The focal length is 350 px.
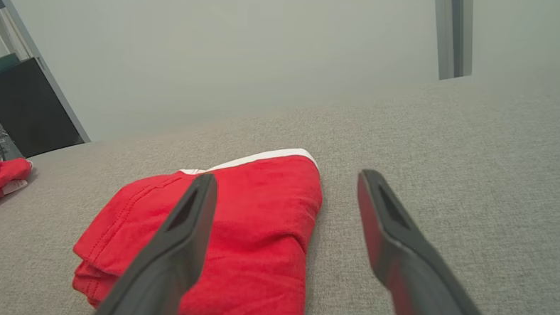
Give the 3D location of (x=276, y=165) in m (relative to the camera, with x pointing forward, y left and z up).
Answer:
(0.289, 0.003, -0.006)

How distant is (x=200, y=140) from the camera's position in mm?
474

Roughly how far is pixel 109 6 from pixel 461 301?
36.08 inches

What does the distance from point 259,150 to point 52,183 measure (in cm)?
30.1

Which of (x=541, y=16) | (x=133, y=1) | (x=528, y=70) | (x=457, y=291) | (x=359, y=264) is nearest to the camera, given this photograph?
(x=457, y=291)

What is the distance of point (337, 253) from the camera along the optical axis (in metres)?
0.242

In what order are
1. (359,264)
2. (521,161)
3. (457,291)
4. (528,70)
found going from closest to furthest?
(457,291) < (359,264) < (521,161) < (528,70)

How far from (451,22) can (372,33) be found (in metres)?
0.157

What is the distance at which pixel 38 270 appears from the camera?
31.8 cm

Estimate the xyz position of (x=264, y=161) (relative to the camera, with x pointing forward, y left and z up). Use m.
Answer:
(0.299, 0.014, -0.003)

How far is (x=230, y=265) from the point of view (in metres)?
0.206

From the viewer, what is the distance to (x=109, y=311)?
63mm

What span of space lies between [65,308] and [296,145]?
25.3 cm

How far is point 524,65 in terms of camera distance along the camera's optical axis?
70.9 cm

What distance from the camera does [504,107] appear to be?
354 mm

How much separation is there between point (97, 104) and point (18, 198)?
1.747 ft

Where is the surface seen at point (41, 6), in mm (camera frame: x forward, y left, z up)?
(816, 564, 357)

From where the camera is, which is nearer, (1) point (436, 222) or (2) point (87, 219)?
(1) point (436, 222)

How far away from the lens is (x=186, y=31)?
79.1cm

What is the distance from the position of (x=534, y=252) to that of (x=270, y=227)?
0.160 m

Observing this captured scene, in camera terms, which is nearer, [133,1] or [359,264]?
[359,264]

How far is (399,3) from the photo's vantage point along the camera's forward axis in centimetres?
69.0

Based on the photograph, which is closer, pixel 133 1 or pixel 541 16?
pixel 541 16
